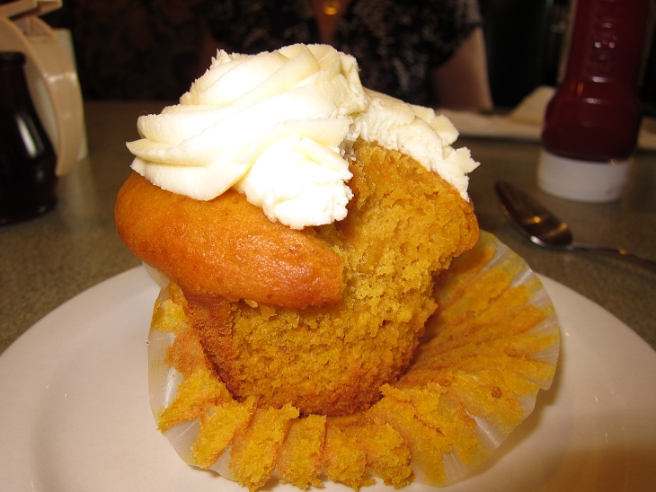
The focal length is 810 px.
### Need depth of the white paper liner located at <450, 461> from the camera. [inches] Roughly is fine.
7 in.

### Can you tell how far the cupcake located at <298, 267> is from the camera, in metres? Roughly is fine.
0.19 m.

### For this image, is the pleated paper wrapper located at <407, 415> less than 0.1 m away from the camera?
No.

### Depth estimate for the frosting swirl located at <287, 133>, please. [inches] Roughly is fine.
7 in.

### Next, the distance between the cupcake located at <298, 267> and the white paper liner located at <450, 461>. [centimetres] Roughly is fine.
6 cm.

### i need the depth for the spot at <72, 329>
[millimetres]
226 mm.

